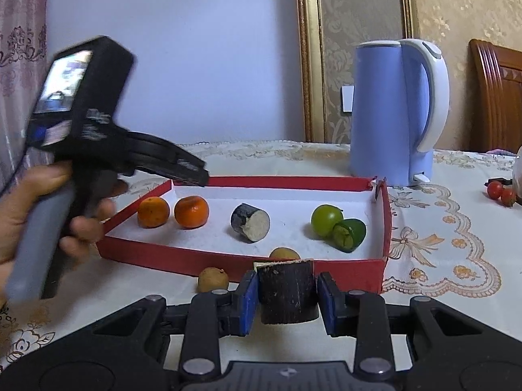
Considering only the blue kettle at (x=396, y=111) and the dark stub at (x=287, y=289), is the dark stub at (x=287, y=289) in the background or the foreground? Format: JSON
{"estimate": "the foreground"}
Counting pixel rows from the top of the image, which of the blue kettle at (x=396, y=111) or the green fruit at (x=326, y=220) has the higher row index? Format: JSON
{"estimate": "the green fruit"}
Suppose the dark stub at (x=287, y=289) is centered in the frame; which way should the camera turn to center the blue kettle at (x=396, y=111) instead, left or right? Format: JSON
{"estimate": "right"}
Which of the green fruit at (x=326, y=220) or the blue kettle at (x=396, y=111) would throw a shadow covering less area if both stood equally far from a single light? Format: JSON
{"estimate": "the green fruit"}
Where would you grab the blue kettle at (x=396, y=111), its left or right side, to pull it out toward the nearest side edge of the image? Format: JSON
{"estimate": "right"}
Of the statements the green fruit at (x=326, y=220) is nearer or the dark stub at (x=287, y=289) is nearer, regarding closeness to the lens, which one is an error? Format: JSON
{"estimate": "the green fruit is nearer"}
